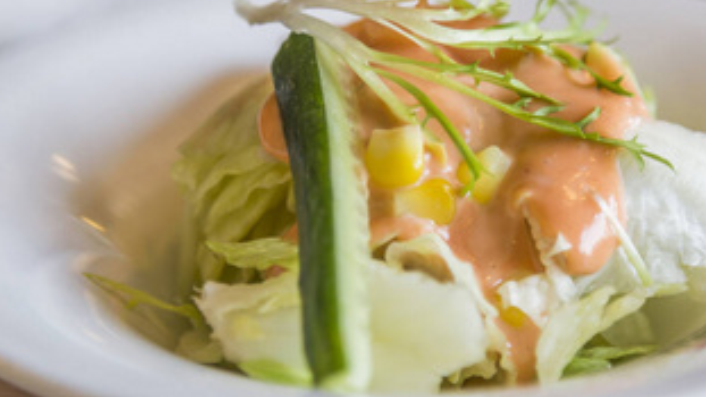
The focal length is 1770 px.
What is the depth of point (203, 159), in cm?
40.6
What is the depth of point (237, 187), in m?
0.390
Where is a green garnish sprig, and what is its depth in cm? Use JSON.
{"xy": [432, 35], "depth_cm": 37.4}
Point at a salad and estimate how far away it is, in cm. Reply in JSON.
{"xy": [452, 196], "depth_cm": 35.9}
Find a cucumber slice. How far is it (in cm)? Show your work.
Pixel: (328, 212)
Opposite edges: (305, 35), (346, 389)
Apparent size = sqrt((346 - 305)**2 + (389 - 35)**2) = 356 px
True size ~ 6.6 cm
Distance from the camera = focal length * true size / apparent size = 1770 * 6.6 / 356 = 32.8 cm
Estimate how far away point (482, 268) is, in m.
0.357
